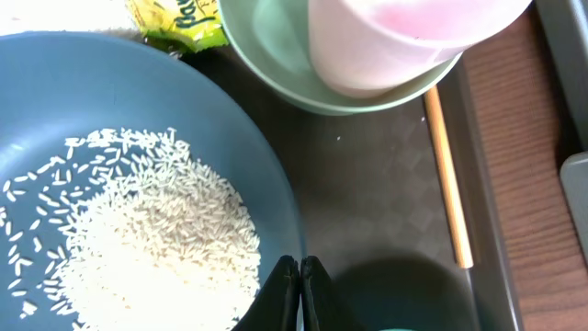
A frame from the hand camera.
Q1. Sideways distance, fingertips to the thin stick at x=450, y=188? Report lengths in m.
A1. That's 0.089 m to the right.

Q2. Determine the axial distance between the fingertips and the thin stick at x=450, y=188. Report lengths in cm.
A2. Close to 7.6 cm.

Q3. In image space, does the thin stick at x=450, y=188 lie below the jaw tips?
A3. No.

